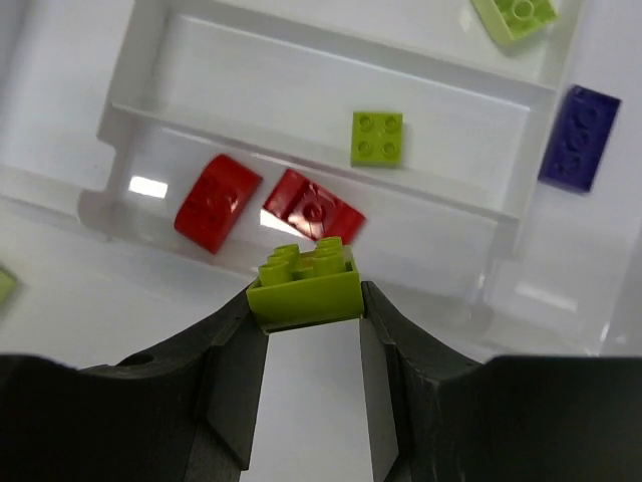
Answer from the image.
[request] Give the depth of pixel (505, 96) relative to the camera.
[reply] Approx. 0.261 m
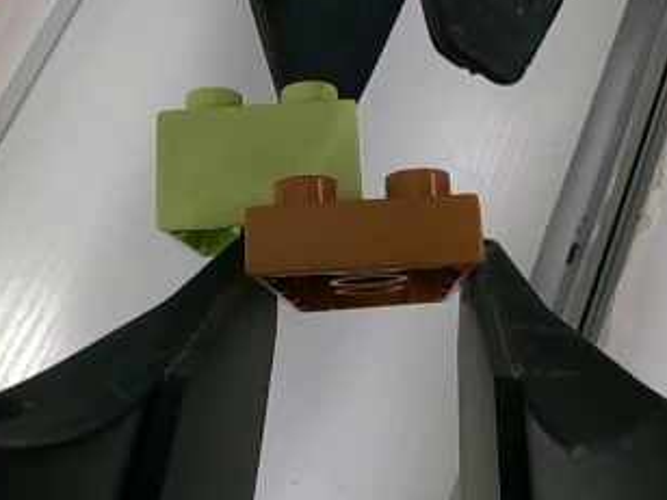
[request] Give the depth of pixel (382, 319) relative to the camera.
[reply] Approx. 0.391 m
